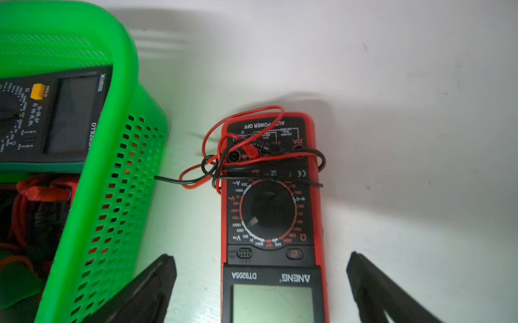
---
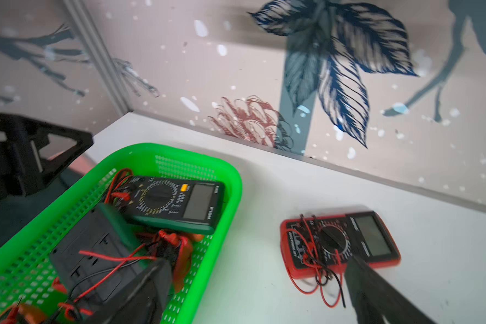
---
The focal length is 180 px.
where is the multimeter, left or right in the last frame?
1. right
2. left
1
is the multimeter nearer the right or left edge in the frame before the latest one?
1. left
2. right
1
